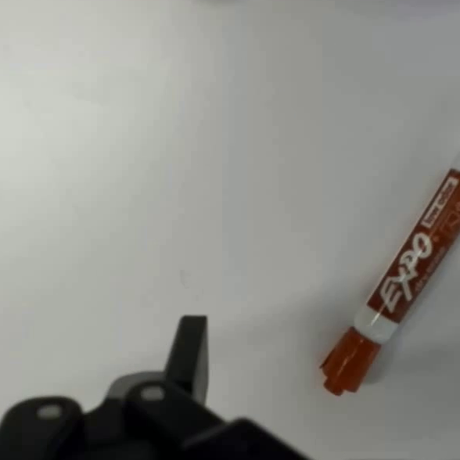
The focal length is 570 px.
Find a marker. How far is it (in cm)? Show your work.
Pixel: (424, 253)
Edge pixels: (397, 253), (431, 276)
Size in pixels = √((431 - 397)² + (276 - 253)²) = 41 px
Physical size ≈ 1.7 cm
Depth = focal length · physical size / size in pixels = 570 · 1.7 / 41 = 23.6 cm
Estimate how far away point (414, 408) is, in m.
0.257
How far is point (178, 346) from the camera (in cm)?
13.7
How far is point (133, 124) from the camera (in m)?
0.244
